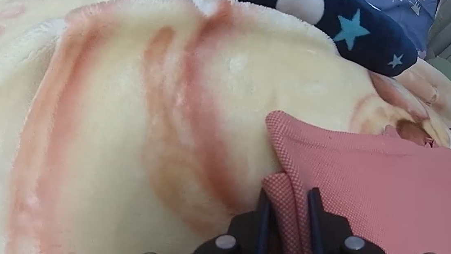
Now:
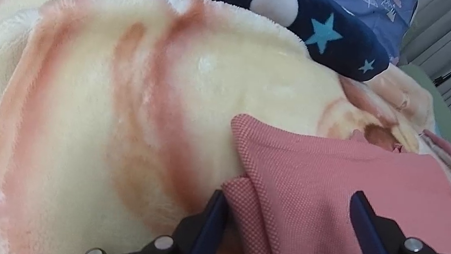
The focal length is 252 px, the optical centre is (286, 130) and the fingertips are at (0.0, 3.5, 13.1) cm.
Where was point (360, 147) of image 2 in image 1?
[392, 142]
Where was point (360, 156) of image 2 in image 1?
[393, 151]
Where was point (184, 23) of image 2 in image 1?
[212, 24]
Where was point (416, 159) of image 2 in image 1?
[447, 153]
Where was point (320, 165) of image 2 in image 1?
[355, 161]
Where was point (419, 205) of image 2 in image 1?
out of view
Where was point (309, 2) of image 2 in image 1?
out of view
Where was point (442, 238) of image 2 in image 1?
out of view
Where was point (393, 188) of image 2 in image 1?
[426, 182]
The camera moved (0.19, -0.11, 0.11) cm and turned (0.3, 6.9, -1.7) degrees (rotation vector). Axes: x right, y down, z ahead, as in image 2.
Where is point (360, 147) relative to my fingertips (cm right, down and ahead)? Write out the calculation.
In image 1: (392, 142)
Lens distortion: small
Corrected for the turn = (392, 142) rotated by (-0.3, -6.9, 1.7) degrees = (357, 145)
Parallax in x = 357 − 360 = -3 px, too small to triangulate
Depth ≈ 21.7 cm
Right of the camera = (x − centre x) × depth / focal length = (360 − 286) × 21.7 / 252 = 6.4 cm
Down from the camera = (y − centre y) × depth / focal length = (147 − 130) × 21.7 / 252 = 1.5 cm
Offset = (right, down, depth) − fingertips = (6.4, 1.5, 21.7) − (0.0, 3.5, 13.1) = (6.4, -2.0, 8.6) cm
Would the fingertips close on that exact spot? no
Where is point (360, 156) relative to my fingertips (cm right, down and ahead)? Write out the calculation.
In image 1: (393, 151)
Lens distortion: small
Corrected for the turn = (393, 151) rotated by (-0.3, -6.9, 1.7) degrees = (358, 154)
Parallax in x = 358 − 360 = -2 px, too small to triangulate
Depth ≈ 20.8 cm
Right of the camera ≈ 6.3 cm
Down from the camera ≈ 2.2 cm
Offset = (right, down, depth) − fingertips = (6.3, 2.2, 20.8) − (0.0, 3.5, 13.1) = (6.3, -1.3, 7.7) cm
Would the fingertips close on that exact spot? no
